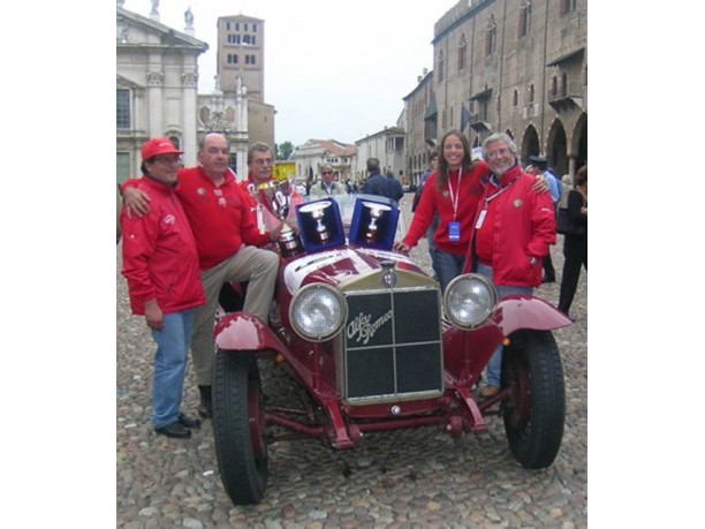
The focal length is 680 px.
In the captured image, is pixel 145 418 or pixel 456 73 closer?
pixel 145 418

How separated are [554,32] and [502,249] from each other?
28080 millimetres

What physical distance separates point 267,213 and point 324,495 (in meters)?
2.12

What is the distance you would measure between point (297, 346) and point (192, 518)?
1.06 m

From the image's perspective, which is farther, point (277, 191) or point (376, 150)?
point (376, 150)

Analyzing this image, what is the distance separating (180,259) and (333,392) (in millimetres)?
1189

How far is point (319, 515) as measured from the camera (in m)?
3.06

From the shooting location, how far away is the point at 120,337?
6.86 m

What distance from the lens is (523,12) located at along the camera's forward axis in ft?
109

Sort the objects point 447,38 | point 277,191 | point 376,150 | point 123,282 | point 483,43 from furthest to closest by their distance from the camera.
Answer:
1. point 376,150
2. point 447,38
3. point 483,43
4. point 123,282
5. point 277,191

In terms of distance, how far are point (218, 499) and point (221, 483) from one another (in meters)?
0.16

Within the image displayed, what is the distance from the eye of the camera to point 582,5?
26.3m

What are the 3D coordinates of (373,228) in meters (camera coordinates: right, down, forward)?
(0.13, -0.22, 4.23)

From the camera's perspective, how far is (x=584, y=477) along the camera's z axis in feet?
11.1

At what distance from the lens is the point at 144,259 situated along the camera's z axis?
3.62 metres

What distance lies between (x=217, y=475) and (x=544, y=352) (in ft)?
5.88

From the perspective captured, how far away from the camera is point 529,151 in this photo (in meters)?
32.8

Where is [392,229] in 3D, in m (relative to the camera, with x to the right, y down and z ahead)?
(0.25, -0.22, 4.27)

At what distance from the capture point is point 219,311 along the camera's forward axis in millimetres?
5008

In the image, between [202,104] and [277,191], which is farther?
[202,104]

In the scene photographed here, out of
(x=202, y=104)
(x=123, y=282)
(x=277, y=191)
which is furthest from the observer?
(x=202, y=104)

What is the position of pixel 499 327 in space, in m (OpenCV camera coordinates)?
(0.74, 0.32, 3.42)

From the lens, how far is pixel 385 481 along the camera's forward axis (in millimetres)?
3395
